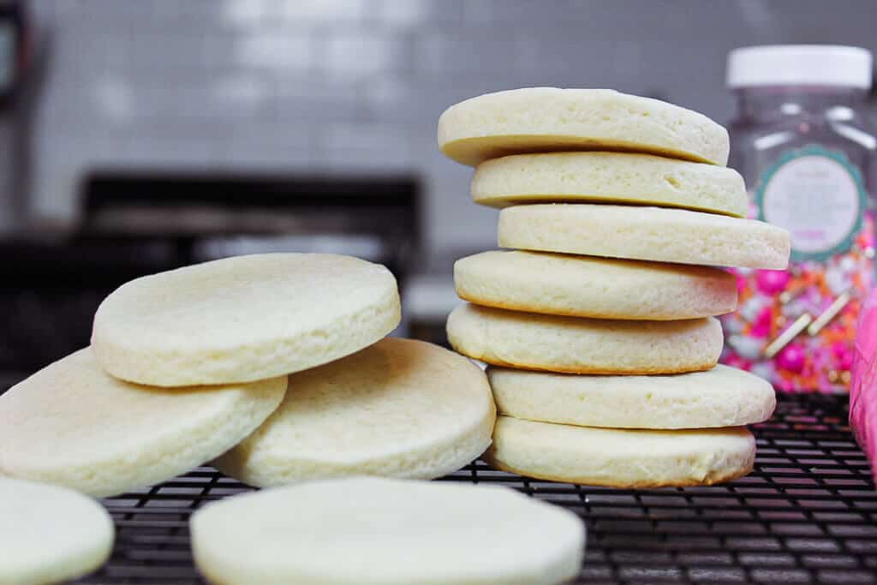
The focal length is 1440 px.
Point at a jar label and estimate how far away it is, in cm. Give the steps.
Position in the image: (813, 201)
Endpoints: (784, 153), (843, 251)
Apparent span = sqrt((843 - 784)**2 + (251 - 153)**2) = 114 px
Real span ~ 3.3 cm
Distance from the camera = focal length * real span / apparent span = 1440 * 3.3 / 114 = 41.7 cm
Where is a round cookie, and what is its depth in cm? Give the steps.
Position in the image: (244, 319)
Endpoints: (92, 340), (396, 295)
Apparent span = sqrt((396 - 92)**2 + (340 - 295)**2) = 307 px
Real span ~ 7.0 cm
Distance from the camera = focal length * real span / apparent span = 1440 * 7.0 / 307 = 32.8 cm
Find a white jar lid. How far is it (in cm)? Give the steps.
Position in the image: (800, 66)
Endpoints: (728, 66), (870, 66)
Apparent span = 870 - 728 = 142 px
Real span ~ 4.3 cm
Distance from the camera = focal length * real span / apparent span = 1440 * 4.3 / 142 = 43.6 cm
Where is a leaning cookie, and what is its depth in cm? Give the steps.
Position in the image: (372, 419)
Endpoints: (214, 464), (487, 390)
Apparent span = sqrt((487 - 214)**2 + (464 - 390)**2) = 283 px
Real span ~ 6.5 cm
Distance from the camera = focal length * real span / apparent span = 1440 * 6.5 / 283 = 33.1 cm
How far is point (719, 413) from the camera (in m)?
0.34
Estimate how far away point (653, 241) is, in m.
0.33
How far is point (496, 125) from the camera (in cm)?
34.4
